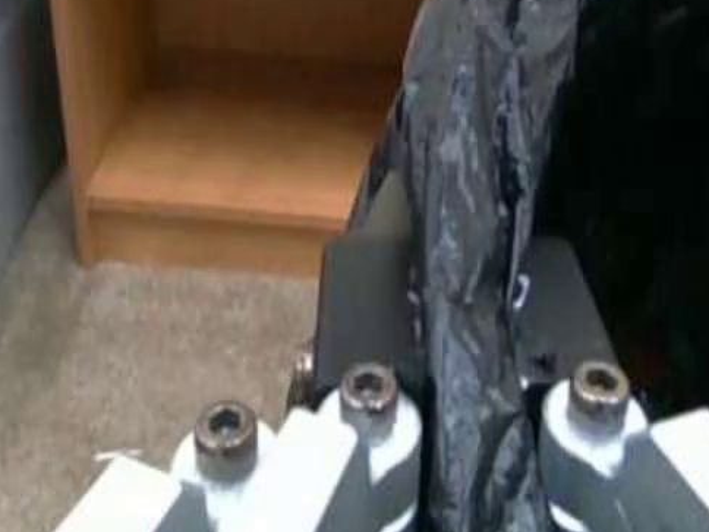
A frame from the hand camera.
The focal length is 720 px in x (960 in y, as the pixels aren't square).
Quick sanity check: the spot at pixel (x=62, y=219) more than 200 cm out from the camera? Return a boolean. False
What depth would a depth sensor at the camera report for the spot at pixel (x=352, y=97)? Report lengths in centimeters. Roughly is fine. Roughly 90 cm.
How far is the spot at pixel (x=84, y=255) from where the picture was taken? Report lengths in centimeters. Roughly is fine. Roughly 76 cm.
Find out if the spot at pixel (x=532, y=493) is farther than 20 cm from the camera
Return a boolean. False
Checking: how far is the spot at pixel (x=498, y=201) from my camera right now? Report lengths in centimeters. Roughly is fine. Roughly 11 cm.
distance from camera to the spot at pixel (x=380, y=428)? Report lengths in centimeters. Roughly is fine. Roughly 9 cm.
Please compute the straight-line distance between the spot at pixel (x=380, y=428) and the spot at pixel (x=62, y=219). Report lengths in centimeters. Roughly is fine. Roughly 78 cm.
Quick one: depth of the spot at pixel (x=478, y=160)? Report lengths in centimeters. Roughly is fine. Roughly 11 cm.
